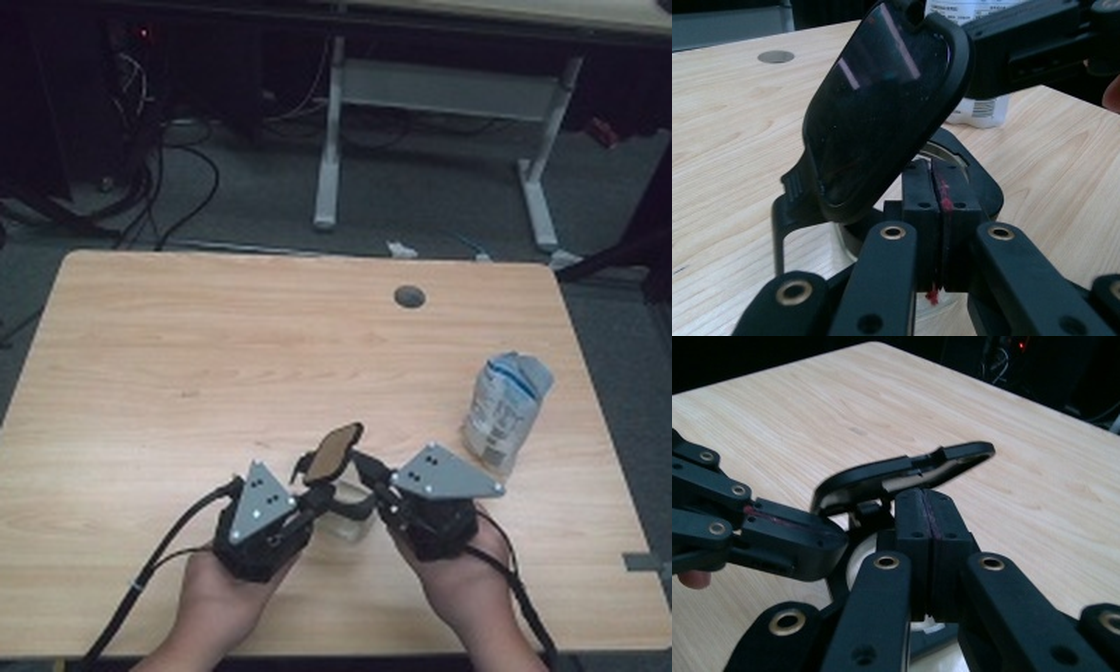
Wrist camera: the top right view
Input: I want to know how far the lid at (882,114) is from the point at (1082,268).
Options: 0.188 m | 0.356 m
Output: 0.188 m
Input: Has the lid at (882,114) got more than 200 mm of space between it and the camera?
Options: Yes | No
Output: No
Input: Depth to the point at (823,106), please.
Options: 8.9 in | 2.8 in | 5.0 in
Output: 5.0 in
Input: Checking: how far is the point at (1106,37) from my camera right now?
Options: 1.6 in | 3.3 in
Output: 3.3 in
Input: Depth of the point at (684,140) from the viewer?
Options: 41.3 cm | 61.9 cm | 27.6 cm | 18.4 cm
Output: 27.6 cm
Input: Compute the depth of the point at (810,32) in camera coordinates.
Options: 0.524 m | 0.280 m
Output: 0.524 m
